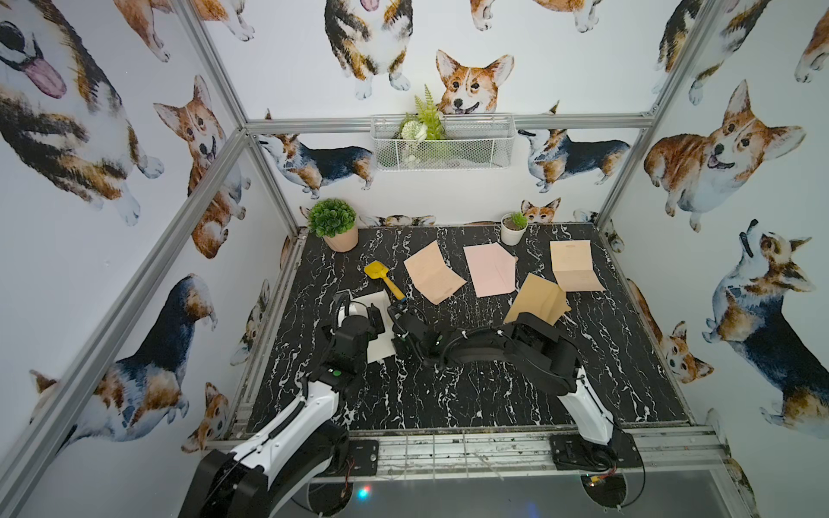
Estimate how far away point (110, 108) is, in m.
0.554
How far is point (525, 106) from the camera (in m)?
0.936
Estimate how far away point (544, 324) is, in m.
0.576
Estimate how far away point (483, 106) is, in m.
0.934
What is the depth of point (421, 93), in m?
0.796
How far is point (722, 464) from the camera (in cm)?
74.2
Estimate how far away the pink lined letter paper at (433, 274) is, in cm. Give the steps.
Edges: (416, 252), (450, 296)
True size ≈ 18.1 cm
Apparent size = √((450 - 416)² + (296 - 252)²) = 56 px
Focal length ≈ 320 px
Depth = focal length × true size / apparent size = 320 × 18.1 / 56 = 103.4 cm
